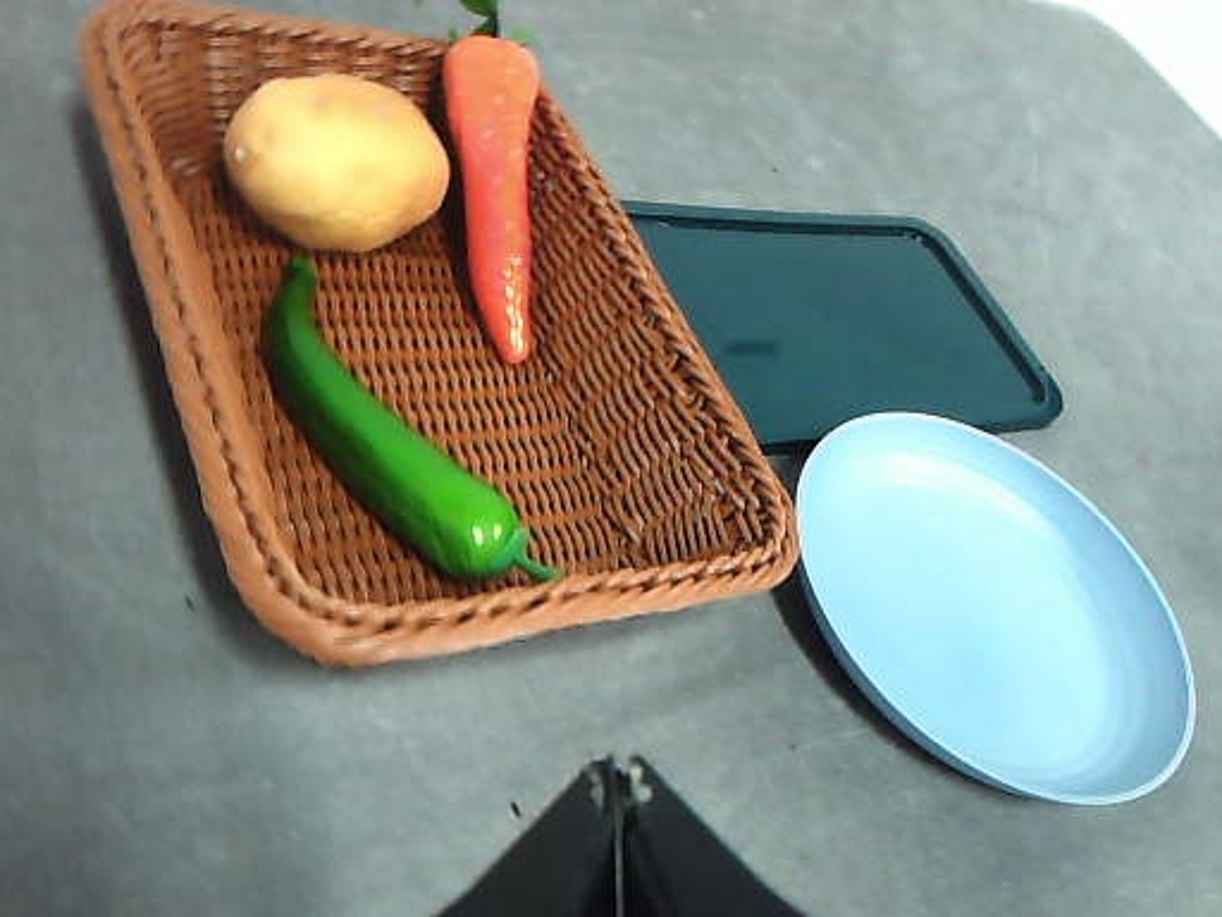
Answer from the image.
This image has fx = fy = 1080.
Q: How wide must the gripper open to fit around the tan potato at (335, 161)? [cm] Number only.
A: 8.6
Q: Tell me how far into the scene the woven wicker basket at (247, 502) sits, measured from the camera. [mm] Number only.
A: 304
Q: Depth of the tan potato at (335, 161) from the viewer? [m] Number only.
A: 0.399
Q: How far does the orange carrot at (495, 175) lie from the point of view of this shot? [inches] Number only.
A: 17.5
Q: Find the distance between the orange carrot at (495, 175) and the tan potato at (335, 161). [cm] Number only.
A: 7.1
